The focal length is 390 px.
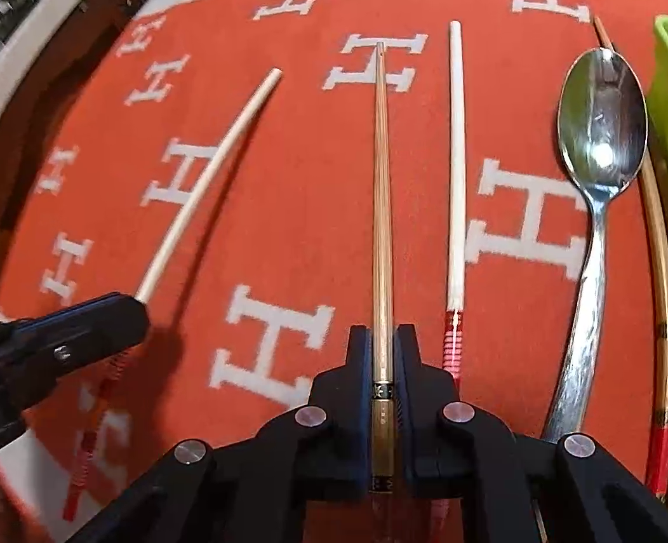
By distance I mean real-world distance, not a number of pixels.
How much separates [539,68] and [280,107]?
131 millimetres

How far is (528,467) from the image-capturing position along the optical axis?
0.065 metres

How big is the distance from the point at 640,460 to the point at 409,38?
0.716 feet

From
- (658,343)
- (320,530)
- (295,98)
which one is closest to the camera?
(658,343)

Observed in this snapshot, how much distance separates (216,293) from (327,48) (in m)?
0.143

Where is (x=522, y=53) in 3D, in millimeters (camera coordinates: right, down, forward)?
(89, -105, 151)

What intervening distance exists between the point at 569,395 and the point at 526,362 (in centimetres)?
1.9

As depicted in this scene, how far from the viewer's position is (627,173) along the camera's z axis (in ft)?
0.371

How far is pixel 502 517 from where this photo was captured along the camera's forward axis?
0.166 ft

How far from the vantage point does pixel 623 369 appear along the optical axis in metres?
0.103

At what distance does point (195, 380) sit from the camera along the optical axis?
0.519 feet

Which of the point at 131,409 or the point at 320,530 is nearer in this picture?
the point at 320,530

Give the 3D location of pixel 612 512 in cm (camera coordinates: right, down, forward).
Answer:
(4.8, 4.6, 4.7)

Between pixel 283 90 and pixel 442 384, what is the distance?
0.169m

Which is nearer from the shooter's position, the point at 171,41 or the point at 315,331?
the point at 315,331

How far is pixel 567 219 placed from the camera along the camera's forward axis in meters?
0.125

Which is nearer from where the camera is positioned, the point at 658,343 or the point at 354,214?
the point at 658,343

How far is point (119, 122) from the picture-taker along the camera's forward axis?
0.245 m

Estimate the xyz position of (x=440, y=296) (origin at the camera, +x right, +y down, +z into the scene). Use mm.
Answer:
(37, 9, 134)

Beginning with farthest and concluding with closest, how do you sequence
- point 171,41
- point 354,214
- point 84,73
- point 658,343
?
1. point 84,73
2. point 171,41
3. point 354,214
4. point 658,343

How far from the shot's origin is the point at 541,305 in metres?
0.120

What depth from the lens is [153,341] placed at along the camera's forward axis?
17.2 cm

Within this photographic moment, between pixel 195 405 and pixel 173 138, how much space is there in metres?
0.153
